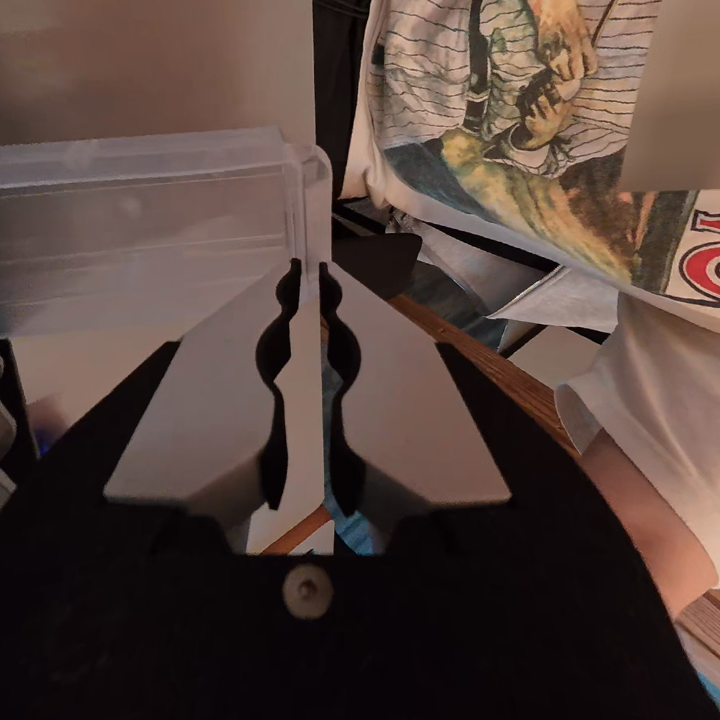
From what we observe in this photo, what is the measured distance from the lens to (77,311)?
0.511 ft

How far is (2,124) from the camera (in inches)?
6.49

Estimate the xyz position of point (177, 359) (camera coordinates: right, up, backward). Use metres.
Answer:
(-0.041, 0.001, -0.087)

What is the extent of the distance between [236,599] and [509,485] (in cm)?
4.5

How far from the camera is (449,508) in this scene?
69 mm

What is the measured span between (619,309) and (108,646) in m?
0.427

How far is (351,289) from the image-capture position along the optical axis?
11.5 centimetres

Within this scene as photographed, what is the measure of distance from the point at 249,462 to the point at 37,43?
0.225 m

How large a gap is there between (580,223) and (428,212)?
198 mm

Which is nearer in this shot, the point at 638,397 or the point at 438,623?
the point at 438,623

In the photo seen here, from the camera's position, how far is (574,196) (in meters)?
0.317

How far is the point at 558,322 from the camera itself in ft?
2.023

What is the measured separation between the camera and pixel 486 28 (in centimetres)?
28.5

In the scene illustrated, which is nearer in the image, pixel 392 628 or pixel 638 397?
pixel 392 628

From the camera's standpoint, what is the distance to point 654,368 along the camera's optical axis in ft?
1.068

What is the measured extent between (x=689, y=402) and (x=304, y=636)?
32.8 cm

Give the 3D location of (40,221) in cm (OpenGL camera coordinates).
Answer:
(-11.7, 5.1, -13.1)

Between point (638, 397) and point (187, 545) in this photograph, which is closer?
point (187, 545)

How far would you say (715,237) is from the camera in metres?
0.276

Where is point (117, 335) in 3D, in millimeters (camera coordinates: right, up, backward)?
(-176, 19, -276)
